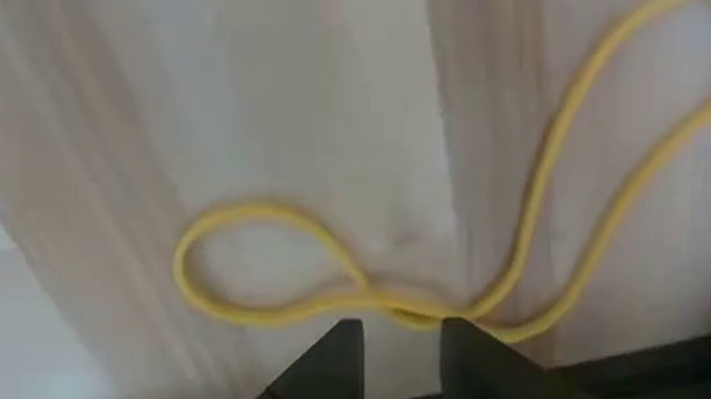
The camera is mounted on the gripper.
The actual distance between the point at 234,98 and the point at 608,283 is close to 97 mm.
Of the point at 149,75 and the point at 608,283, the one farther from the camera is the point at 608,283.
The 3D distance between the point at 93,269 and the point at 164,307 comes to 18 mm.
The camera sees the point at 69,26 at a depth of 101 mm.
The depth of the point at 164,307 is 134 mm.
Of the two, the point at 554,338 and the point at 93,269, the one nearest the camera is the point at 93,269.
The camera depth at the point at 234,98 is 110 mm.
The actual distance between the point at 149,75 and the point at 69,26 is close to 15 mm.
